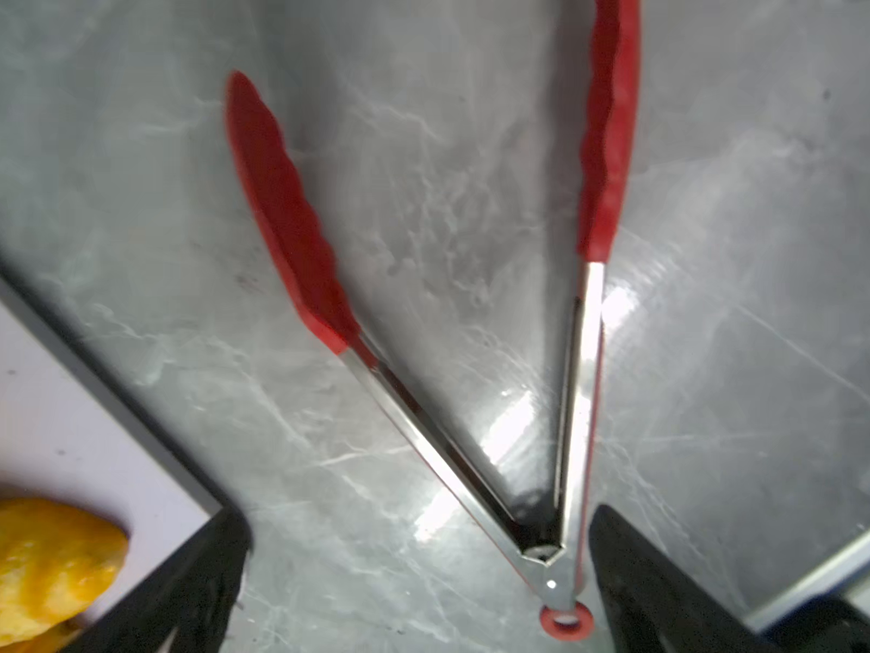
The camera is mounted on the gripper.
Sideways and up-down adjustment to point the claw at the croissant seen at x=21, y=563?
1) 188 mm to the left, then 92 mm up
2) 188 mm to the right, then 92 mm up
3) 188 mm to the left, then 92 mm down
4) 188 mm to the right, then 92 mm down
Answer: 3) 188 mm to the left, then 92 mm down
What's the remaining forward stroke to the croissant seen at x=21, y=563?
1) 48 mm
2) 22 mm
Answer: 1) 48 mm
